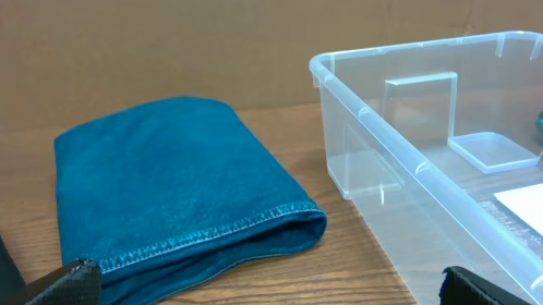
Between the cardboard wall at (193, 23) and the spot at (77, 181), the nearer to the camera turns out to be the spot at (77, 181).
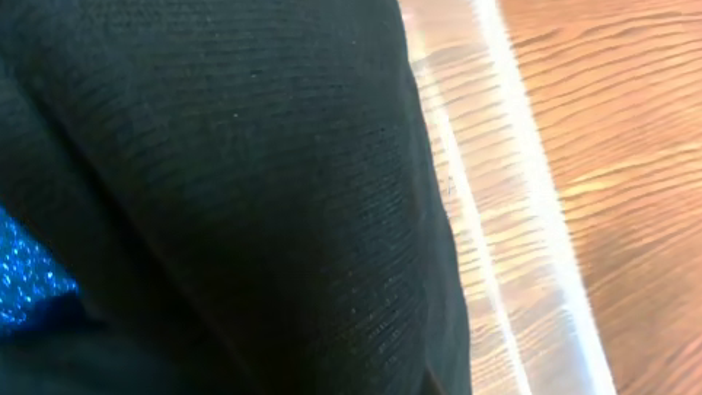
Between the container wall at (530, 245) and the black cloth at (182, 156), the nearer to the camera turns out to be the black cloth.
